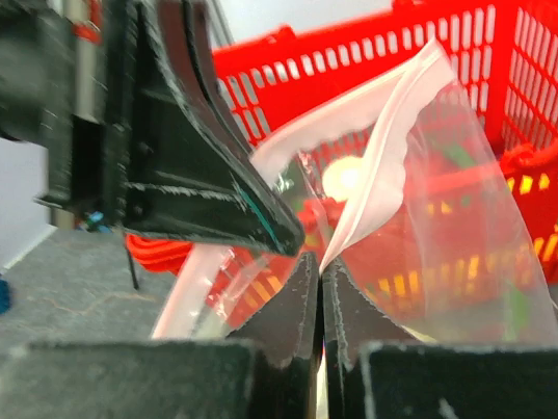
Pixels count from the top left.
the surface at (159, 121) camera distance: 18.9 centimetres.
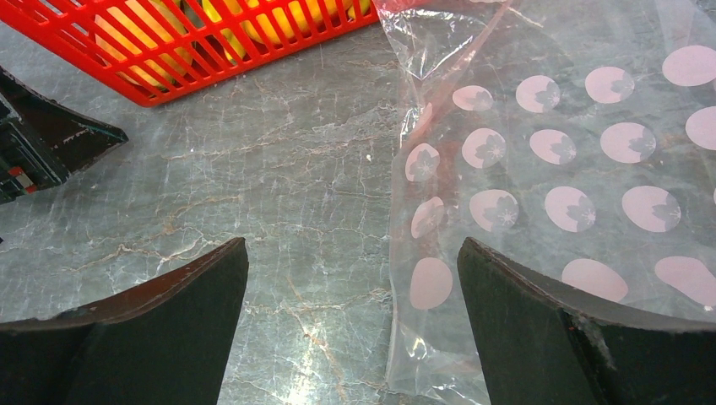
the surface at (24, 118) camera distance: 24.5 centimetres.
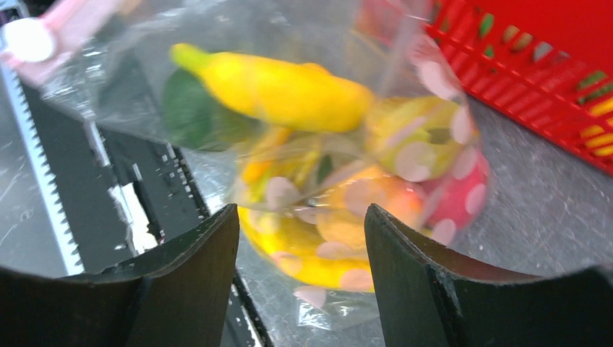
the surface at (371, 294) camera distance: 28.6 centimetres.
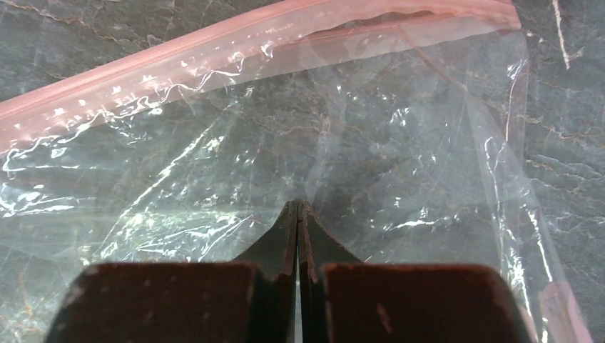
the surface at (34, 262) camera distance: 14.7 centimetres.
